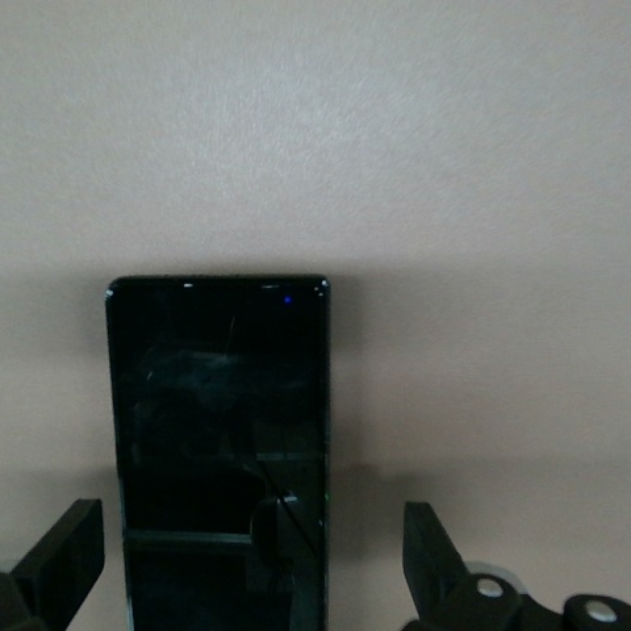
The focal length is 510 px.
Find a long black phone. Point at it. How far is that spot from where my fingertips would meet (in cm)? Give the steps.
Where the fingertips would meet: pixel (254, 513), depth: about 16.4 cm
Long black phone: pixel (220, 447), depth: about 15.0 cm
Forward = object depth - fingertip depth = 15.0 - 16.4 = -1.4 cm
Right of the fingertips: about -0.9 cm
Down from the fingertips: about -2.5 cm
Total distance = sqrt(forward^2 + right^2 + down^2) = sqrt((-1.4)^2 + (-0.9)^2 + (-2.5)^2) = 3.0 cm
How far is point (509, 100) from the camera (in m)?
0.152
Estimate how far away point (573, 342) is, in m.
0.166
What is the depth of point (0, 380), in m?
0.171
